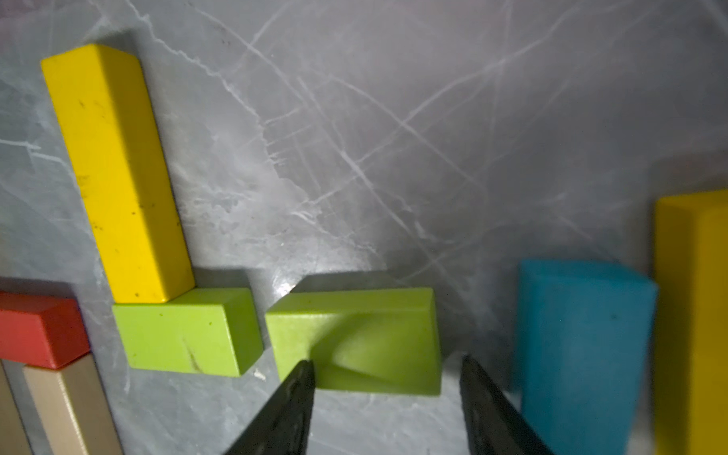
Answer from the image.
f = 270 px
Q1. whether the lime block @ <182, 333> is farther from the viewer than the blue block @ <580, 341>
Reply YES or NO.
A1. YES

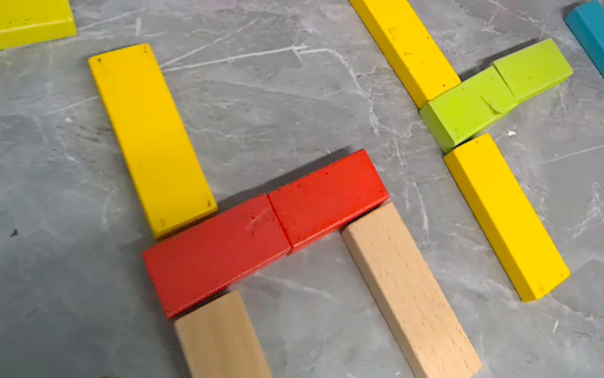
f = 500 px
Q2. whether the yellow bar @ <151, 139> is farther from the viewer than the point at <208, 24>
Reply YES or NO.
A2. NO

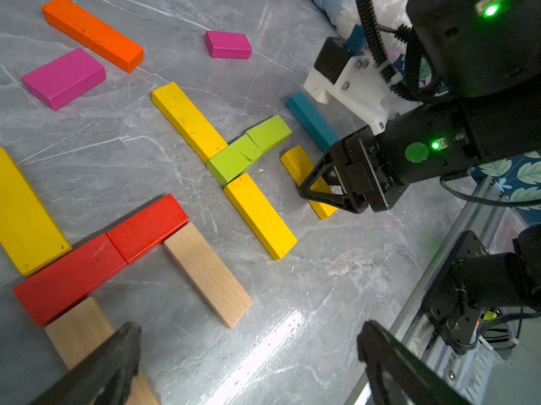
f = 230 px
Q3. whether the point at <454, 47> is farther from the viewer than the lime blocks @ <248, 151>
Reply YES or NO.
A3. NO

